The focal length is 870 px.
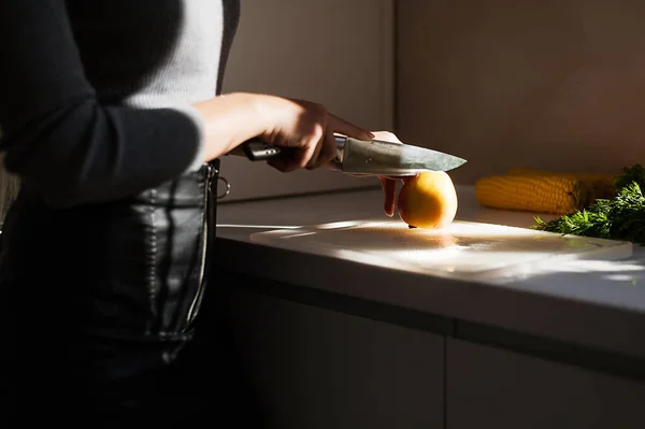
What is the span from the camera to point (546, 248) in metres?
0.96

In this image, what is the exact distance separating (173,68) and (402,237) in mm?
373

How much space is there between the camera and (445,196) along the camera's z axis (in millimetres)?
1088

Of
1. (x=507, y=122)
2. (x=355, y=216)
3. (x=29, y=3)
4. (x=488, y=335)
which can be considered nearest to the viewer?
(x=29, y=3)

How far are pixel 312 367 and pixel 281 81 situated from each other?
0.73 m

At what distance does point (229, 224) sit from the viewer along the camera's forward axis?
4.12 ft

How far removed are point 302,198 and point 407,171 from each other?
0.61 meters

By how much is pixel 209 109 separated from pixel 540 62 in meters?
0.91

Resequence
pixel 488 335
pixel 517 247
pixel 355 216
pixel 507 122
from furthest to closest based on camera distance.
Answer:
pixel 507 122 → pixel 355 216 → pixel 517 247 → pixel 488 335

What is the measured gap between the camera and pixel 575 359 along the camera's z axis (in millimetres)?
759

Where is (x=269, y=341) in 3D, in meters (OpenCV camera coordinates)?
(-0.07, 0.16, 1.07)

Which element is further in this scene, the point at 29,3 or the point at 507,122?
the point at 507,122

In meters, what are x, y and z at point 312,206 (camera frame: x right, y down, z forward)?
(-0.02, -0.01, 1.49)

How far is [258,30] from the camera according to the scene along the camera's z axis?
156cm

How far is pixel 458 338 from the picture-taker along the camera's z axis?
85 centimetres

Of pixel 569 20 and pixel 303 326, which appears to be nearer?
pixel 303 326

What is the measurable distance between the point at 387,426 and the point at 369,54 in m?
1.01

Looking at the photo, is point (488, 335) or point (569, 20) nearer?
point (488, 335)

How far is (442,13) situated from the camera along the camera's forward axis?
173 cm

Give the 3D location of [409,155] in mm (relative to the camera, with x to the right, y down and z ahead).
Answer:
(104, -71, 1049)

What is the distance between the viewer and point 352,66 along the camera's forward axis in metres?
1.75

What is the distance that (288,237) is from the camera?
1063 mm

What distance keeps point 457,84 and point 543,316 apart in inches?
40.3
